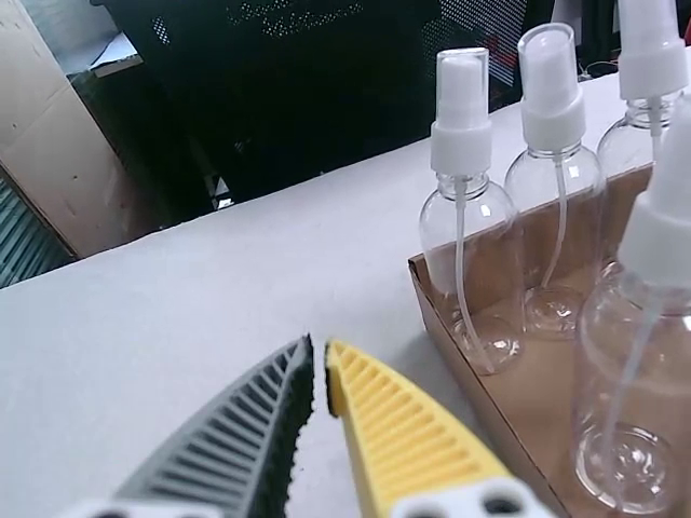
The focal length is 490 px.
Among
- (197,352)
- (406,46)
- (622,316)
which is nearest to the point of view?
(622,316)

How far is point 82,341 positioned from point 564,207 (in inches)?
13.20

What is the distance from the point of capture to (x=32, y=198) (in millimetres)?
968

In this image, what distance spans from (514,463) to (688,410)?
0.067 m

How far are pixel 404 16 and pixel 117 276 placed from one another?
1.304 feet

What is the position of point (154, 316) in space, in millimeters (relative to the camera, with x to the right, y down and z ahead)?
(-141, 42, 361)

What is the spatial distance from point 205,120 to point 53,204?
0.624m

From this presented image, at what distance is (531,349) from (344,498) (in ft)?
0.384

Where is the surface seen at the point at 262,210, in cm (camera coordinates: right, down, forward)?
(-7.6, -4.5, 44.6)

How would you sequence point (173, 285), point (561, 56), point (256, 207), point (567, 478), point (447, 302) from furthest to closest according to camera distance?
point (256, 207)
point (173, 285)
point (447, 302)
point (567, 478)
point (561, 56)

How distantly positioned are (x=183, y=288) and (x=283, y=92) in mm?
296

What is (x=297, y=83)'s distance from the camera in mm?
568

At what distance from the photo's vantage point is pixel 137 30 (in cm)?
51.8

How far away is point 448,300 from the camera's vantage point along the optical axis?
240mm

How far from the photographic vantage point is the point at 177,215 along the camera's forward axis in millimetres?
1684

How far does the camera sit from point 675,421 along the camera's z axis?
0.511 feet

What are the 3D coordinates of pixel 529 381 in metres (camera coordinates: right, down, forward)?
(0.089, 0.059, 0.237)

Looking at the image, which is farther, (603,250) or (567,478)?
(603,250)

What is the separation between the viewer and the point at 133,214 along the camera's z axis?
53.94 inches

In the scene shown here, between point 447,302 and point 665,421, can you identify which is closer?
point 665,421

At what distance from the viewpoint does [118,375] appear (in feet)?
1.053

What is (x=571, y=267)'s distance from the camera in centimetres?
25.0

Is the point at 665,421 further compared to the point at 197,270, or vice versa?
the point at 197,270
